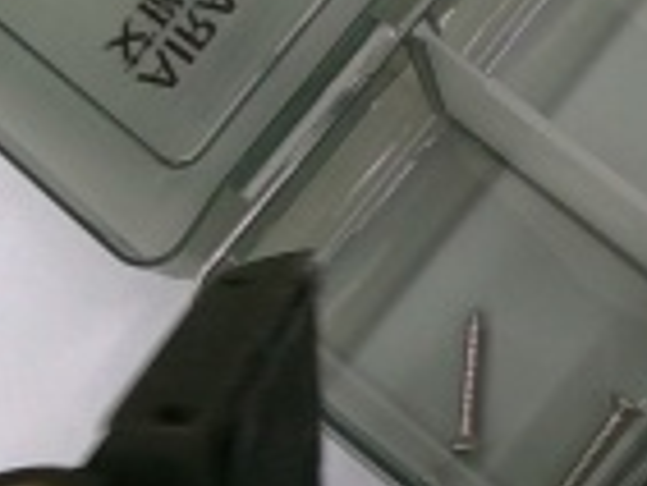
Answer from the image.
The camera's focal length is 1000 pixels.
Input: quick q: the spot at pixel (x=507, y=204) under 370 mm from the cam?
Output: yes
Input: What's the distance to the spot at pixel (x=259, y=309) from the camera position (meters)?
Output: 0.094 m
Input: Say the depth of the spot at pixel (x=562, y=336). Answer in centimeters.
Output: 16.7 cm
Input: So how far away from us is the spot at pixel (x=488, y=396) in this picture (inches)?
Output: 6.6 in
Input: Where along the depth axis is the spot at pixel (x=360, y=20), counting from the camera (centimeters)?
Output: 14.7 cm
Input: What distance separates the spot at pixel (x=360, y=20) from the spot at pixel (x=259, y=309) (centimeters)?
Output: 6.6 cm
